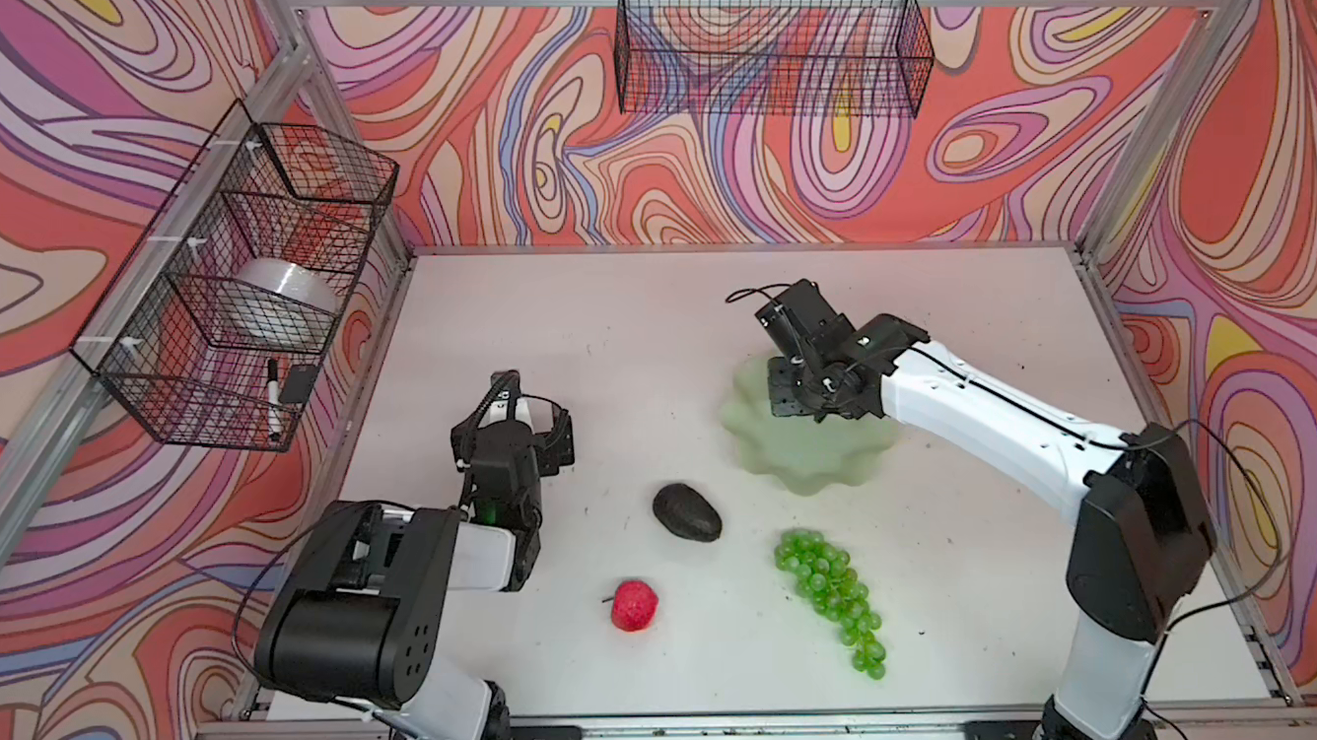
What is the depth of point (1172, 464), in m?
0.488
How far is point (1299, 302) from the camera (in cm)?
82.5
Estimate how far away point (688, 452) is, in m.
0.991
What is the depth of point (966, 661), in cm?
81.7
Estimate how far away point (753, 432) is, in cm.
98.3
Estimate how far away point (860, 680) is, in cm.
80.3
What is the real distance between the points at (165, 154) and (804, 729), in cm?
90.1
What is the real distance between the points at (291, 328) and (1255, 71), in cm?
117.8
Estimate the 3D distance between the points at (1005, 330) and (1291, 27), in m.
0.515
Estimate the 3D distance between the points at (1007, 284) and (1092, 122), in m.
0.278
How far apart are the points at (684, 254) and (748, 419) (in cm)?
37.4
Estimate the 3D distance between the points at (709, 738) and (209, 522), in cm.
59.9
